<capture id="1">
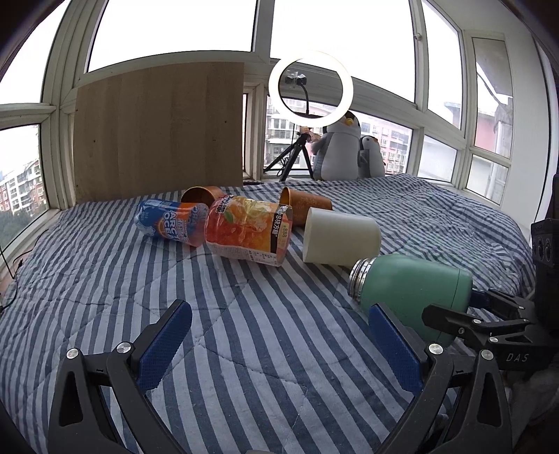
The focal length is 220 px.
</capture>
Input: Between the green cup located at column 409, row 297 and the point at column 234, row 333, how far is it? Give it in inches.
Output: roughly 6.0 in
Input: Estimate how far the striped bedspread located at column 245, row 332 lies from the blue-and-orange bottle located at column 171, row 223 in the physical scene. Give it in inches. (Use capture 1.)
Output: roughly 7.5 in
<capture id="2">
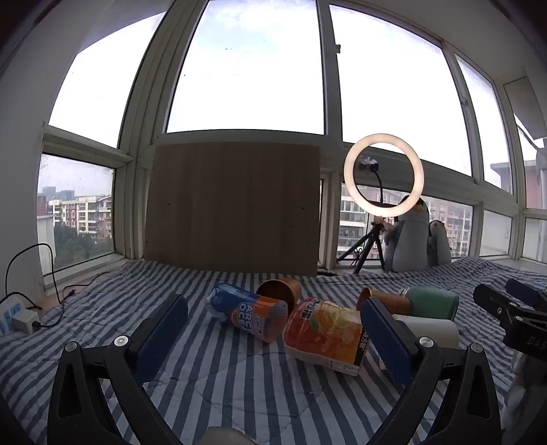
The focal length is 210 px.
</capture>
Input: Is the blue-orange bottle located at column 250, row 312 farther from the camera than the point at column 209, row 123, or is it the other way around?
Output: the point at column 209, row 123
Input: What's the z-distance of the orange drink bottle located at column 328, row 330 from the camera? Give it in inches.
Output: roughly 7.9 in
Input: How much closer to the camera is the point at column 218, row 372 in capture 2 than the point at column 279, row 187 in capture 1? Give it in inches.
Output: 16.1 in
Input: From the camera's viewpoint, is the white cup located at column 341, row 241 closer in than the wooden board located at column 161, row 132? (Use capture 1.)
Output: yes
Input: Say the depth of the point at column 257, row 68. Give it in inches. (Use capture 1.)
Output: roughly 20.6 in
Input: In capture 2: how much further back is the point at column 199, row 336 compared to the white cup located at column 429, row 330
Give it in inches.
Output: roughly 3.7 in
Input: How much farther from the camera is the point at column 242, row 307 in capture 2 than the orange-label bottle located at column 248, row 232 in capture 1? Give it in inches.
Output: 1.6 in
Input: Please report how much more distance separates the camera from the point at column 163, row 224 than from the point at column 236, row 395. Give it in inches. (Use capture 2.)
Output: roughly 16.8 in
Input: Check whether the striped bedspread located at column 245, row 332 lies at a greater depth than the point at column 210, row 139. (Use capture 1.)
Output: no
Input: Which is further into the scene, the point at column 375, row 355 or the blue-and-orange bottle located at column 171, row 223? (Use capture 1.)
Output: the blue-and-orange bottle located at column 171, row 223
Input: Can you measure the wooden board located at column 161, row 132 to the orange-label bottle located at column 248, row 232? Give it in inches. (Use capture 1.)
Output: roughly 18.7 in
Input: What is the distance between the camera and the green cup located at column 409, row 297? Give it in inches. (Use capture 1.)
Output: roughly 5.6 in
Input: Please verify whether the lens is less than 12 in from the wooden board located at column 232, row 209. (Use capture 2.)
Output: no
